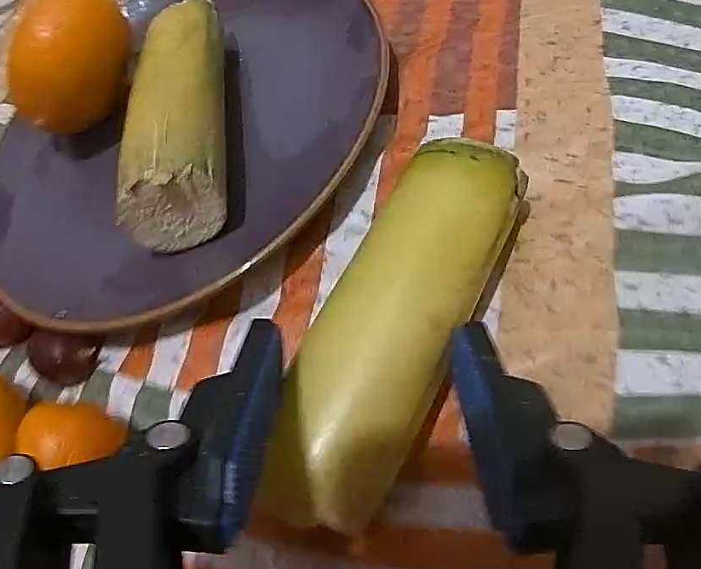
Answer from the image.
camera proximity point [559, 387] vs point [334, 25]:
point [559, 387]
estimated depth of point [164, 533]:
62 millimetres
closest between point [597, 488] and point [330, 66]:
point [597, 488]
Distance (point [597, 488], point [469, 88]):
144 millimetres
closer one (point [469, 88], point [219, 474]):
point [219, 474]
distance between point [559, 387] and point [164, 533]:
102 millimetres
range point [330, 66] to point [334, 25]:
22 millimetres
